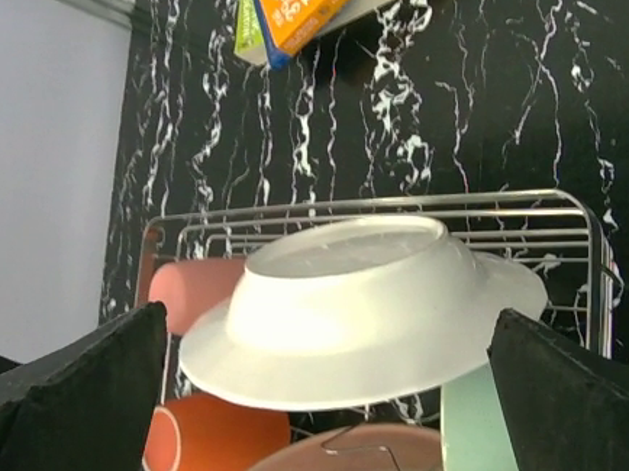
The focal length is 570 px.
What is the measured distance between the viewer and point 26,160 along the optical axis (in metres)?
0.815

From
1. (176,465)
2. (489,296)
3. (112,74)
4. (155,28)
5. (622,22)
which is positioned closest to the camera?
(489,296)

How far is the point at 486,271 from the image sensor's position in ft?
1.008

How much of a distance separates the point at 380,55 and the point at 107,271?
51.3 centimetres

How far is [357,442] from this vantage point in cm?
39.6

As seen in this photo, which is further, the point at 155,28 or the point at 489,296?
the point at 155,28

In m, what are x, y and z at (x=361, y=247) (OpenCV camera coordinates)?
(0.025, 0.006, 0.302)

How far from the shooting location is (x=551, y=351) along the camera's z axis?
107 millimetres

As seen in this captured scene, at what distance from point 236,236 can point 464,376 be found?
38.9cm

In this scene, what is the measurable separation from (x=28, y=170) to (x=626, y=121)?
2.502ft

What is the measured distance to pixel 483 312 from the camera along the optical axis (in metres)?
0.272

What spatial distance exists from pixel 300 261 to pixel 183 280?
0.170 metres

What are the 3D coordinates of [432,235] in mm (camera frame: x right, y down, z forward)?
(61, 0, 292)

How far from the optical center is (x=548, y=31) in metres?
0.400

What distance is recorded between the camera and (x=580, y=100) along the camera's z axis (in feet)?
1.235

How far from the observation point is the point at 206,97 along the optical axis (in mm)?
697

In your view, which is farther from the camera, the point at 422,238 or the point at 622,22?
the point at 622,22

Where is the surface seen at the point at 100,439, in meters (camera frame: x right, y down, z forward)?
(-0.041, 0.039, 0.108)

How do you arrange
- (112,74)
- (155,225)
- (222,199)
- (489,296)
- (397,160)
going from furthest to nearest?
1. (112,74)
2. (155,225)
3. (222,199)
4. (397,160)
5. (489,296)

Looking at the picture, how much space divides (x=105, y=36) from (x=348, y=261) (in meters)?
0.773

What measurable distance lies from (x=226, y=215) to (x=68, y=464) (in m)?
0.542

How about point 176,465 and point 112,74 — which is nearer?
point 176,465

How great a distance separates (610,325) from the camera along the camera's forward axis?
1.117ft
